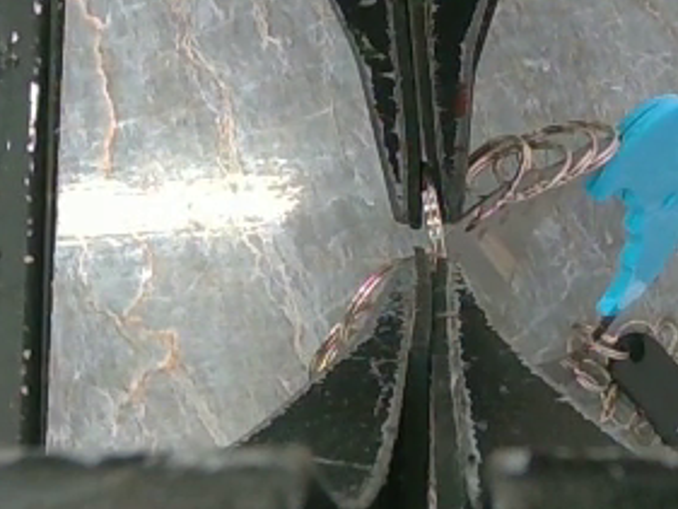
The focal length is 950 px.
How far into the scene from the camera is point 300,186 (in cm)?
34.5

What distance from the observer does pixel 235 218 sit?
34.2 centimetres

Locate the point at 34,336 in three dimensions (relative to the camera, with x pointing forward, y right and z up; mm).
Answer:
(335, -101, -27)

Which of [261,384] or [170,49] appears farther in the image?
[170,49]

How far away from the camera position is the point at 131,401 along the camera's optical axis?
330mm

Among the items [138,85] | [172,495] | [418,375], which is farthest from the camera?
[138,85]

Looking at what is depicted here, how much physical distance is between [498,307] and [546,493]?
30.1cm

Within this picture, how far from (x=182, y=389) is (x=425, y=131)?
194 mm

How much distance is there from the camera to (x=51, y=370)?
1.089 feet

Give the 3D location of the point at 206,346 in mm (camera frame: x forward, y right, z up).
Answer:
(333, -44, -30)

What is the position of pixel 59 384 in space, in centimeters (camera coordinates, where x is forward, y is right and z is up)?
(33.1, -9.2, -4.2)

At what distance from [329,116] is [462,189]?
0.613 ft

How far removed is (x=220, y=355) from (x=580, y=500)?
303mm

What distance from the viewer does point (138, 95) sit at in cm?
35.2

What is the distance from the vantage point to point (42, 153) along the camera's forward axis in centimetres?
34.8

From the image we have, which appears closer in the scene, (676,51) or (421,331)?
(421,331)

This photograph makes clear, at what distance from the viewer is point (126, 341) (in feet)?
1.09

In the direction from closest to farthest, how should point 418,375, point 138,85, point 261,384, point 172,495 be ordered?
1. point 172,495
2. point 418,375
3. point 261,384
4. point 138,85

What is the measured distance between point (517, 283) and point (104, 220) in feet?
0.48

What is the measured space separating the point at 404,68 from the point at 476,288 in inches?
7.62

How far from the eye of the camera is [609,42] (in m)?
0.36

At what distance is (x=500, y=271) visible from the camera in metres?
0.33
